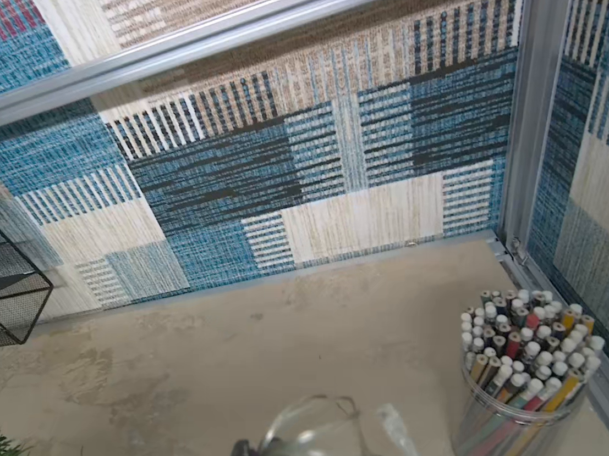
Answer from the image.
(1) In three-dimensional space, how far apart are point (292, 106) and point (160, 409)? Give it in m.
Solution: 0.450
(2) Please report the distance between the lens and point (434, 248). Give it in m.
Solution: 0.643
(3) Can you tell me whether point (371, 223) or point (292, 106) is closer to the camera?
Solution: point (292, 106)
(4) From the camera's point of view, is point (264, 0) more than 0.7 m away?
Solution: no
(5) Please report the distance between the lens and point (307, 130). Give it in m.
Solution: 0.566
